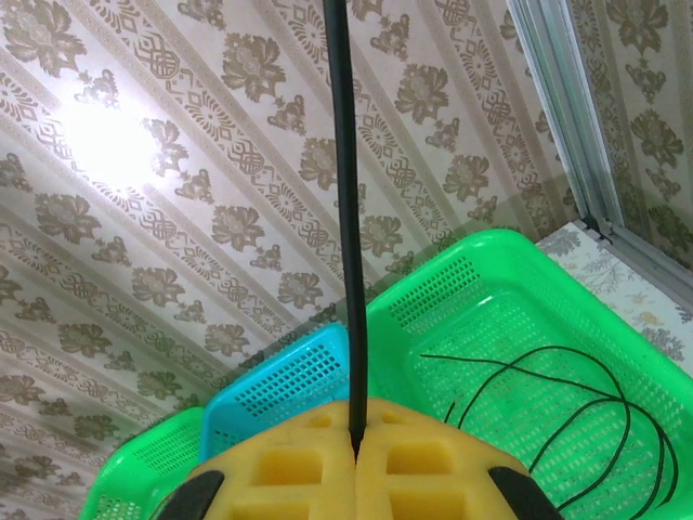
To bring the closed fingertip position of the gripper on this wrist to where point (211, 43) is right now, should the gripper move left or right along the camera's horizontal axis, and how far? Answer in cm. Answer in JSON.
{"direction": "left", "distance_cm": 14.1}

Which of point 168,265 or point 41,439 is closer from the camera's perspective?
point 168,265

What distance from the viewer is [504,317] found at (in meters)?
0.576

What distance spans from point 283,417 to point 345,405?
0.628 metres

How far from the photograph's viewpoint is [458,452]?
6.8 cm

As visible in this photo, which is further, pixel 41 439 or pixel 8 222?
pixel 41 439

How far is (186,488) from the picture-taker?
6.0 centimetres

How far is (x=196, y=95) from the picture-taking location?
0.450m

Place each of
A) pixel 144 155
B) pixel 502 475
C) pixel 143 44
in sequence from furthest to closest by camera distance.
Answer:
pixel 144 155, pixel 143 44, pixel 502 475

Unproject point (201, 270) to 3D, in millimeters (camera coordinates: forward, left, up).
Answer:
(570, 199, -14)

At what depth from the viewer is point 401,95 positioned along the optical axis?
49.4cm

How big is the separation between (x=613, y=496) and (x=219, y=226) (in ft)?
1.678

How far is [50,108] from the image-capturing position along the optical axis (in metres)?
0.429

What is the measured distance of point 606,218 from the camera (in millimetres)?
618

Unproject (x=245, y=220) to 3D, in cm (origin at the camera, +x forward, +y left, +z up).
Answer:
(54.2, 13.4, 5.0)

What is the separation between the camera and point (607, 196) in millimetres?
595

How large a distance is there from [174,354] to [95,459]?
0.291 m

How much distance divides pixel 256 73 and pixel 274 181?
0.126m

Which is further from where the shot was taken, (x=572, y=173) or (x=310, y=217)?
(x=572, y=173)

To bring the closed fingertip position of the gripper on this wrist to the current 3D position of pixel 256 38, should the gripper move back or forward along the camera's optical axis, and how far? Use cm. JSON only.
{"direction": "forward", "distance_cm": 33.8}

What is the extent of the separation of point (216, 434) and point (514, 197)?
552mm

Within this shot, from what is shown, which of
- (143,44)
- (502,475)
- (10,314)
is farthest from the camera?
(10,314)

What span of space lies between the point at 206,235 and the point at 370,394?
0.285m

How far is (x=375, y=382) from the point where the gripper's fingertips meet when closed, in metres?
0.440

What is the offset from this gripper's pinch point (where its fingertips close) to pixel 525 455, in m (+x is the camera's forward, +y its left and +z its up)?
(0.360, -0.189, -0.176)

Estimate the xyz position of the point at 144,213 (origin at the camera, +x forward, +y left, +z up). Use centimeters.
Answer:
(51.1, 24.9, 5.5)

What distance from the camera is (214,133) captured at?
0.476 m
